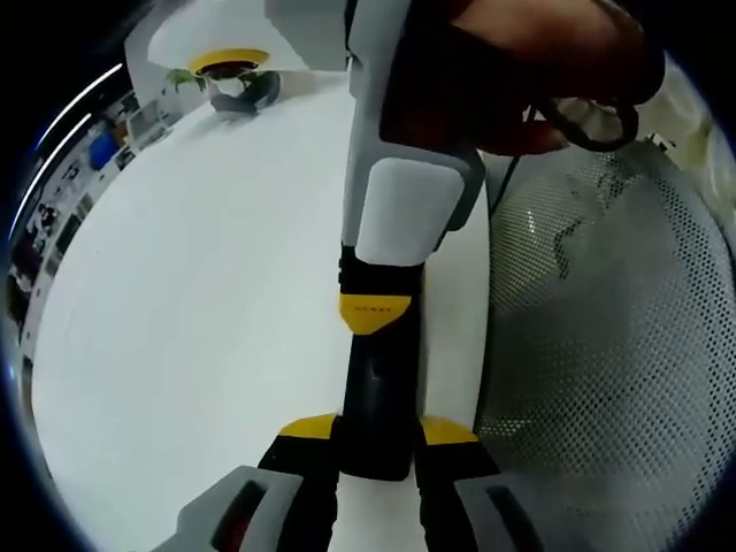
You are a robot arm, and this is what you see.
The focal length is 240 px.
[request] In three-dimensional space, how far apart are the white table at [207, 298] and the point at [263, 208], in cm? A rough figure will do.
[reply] 10 centimeters
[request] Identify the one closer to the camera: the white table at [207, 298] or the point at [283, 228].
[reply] the white table at [207, 298]
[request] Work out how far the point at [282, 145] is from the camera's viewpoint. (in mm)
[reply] 270 millimeters
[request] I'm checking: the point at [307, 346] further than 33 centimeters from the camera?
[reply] no
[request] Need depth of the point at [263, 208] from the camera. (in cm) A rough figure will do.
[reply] 21 centimeters
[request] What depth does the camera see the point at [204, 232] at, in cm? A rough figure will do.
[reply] 20 centimeters
